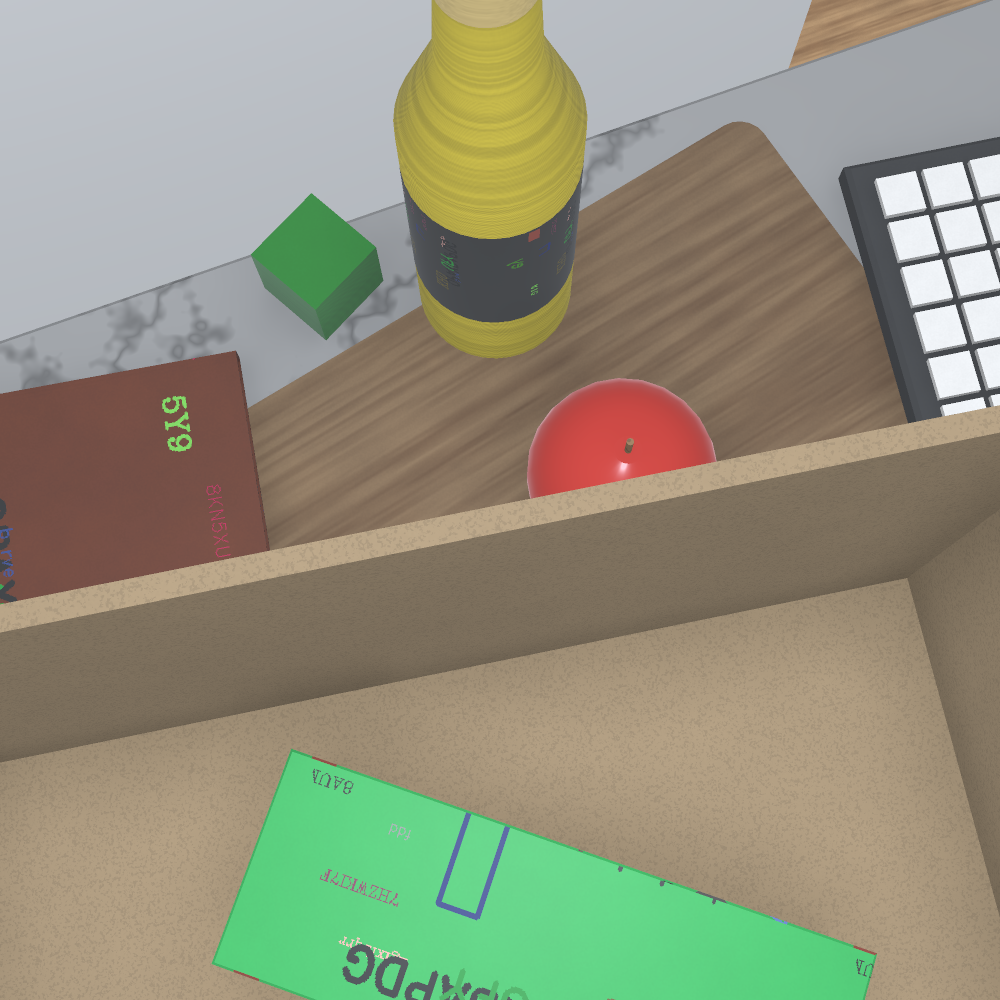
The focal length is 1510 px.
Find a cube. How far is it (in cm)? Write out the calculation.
Position in the image: (318, 266)
Edges: (277, 227), (359, 304)
Size in the image = sqrt((359 - 277)^2 + (304 - 227)^2) = 112 px
Physical size: about 4.4 cm
Distance from the camera = focal length * physical size / size in the image = 1510 * 4.4 / 112 = 59.3 cm
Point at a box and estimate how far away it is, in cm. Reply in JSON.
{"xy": [490, 912], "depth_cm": 46.8}
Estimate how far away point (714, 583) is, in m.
0.487
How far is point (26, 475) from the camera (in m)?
0.573
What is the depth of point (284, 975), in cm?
46.4
